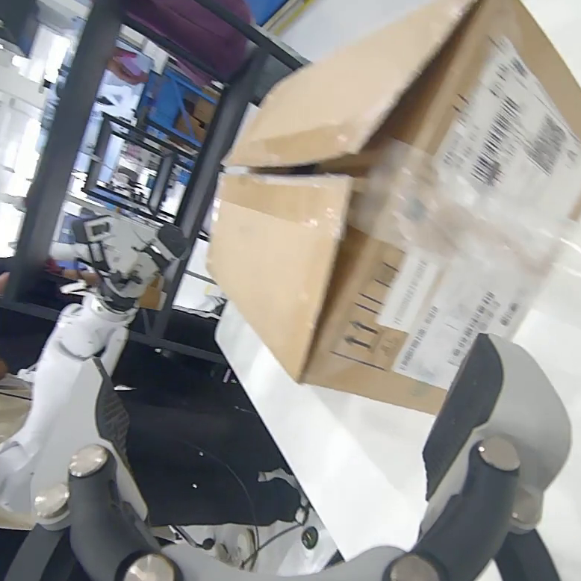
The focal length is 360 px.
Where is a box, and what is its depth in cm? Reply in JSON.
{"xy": [314, 254], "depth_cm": 21.5}
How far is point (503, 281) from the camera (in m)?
0.259
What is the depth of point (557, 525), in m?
0.227
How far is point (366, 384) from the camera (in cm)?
24.7
